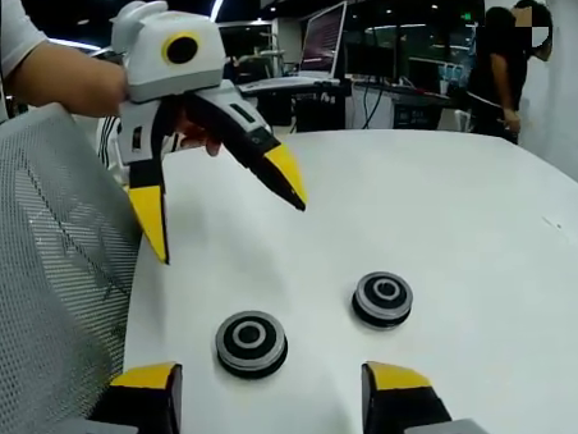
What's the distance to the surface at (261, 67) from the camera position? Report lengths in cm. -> 337 cm
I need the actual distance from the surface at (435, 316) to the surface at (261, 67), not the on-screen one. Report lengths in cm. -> 389 cm
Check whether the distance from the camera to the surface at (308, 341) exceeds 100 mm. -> Yes
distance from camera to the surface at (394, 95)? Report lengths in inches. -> 70 in
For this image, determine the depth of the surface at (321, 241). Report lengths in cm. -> 26 cm
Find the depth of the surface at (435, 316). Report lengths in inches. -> 7 in
